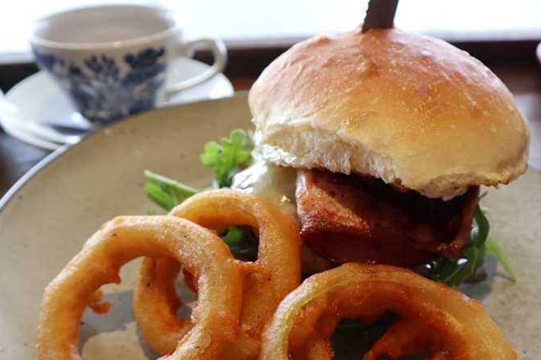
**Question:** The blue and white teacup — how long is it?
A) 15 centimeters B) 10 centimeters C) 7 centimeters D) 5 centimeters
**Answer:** B

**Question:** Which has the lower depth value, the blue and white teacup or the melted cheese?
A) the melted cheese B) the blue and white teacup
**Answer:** A

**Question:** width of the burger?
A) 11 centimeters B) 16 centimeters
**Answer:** A

